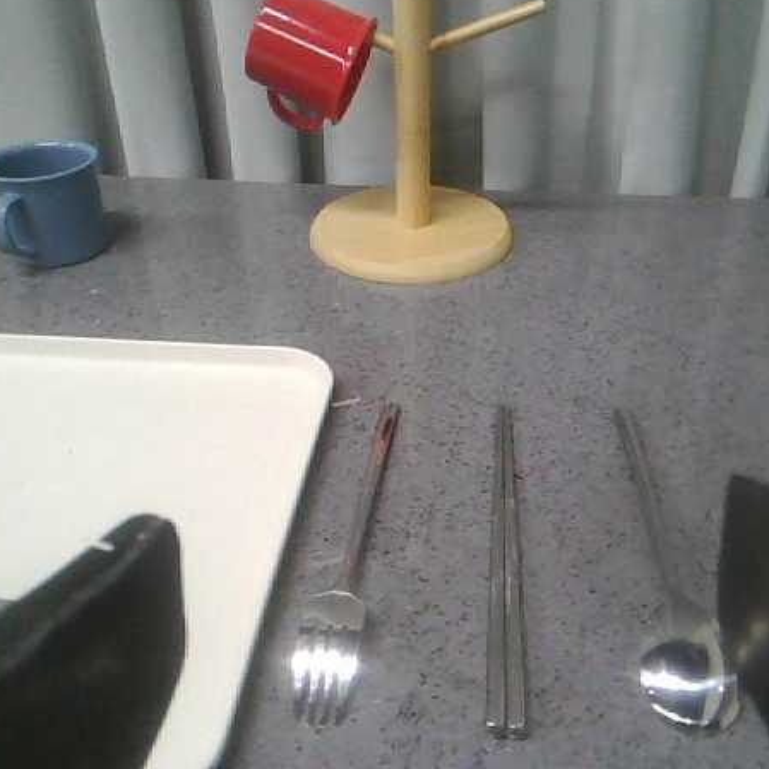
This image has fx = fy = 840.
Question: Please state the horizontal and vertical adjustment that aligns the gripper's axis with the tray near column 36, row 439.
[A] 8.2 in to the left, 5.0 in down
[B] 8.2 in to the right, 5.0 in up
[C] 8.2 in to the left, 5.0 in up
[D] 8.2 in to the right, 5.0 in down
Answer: [A]

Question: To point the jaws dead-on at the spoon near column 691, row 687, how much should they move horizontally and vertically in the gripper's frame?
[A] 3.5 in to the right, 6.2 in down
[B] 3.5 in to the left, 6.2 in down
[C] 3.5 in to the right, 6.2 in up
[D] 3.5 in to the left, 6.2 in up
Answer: [A]

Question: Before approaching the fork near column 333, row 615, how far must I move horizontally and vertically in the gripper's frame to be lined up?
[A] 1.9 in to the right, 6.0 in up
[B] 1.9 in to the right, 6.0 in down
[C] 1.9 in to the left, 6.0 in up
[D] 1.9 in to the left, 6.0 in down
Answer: [D]

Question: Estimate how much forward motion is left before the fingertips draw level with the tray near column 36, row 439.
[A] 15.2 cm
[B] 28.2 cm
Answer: [B]

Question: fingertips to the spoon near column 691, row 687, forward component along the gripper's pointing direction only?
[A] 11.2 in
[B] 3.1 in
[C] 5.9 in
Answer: [C]

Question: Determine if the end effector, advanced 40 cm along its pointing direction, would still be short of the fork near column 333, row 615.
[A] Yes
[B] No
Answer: [B]

